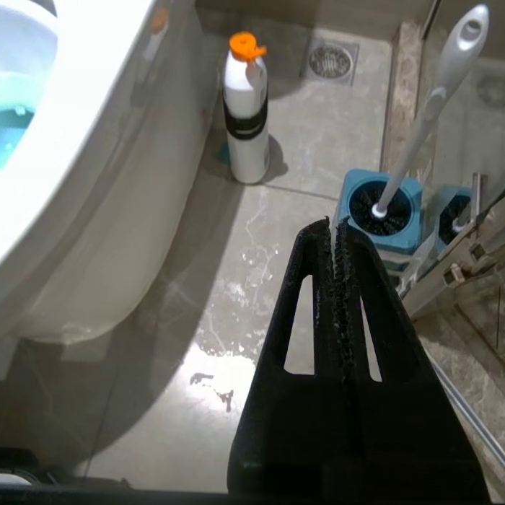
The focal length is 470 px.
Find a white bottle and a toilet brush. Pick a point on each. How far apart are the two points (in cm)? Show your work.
White bottle: at (244, 69), depth ≈ 55.1 cm
Toilet brush: at (382, 197), depth ≈ 56.4 cm
Gap in the image plane ≈ 22.3 cm
Depth gap = 56.4 - 55.1 = 1.3 cm
Total distance = √(gap in the image plane² + depth gap²) = √(22.3² + 1.3²) = 22.3 cm
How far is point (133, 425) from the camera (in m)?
0.650
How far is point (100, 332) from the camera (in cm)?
67.4
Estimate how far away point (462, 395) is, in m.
0.623
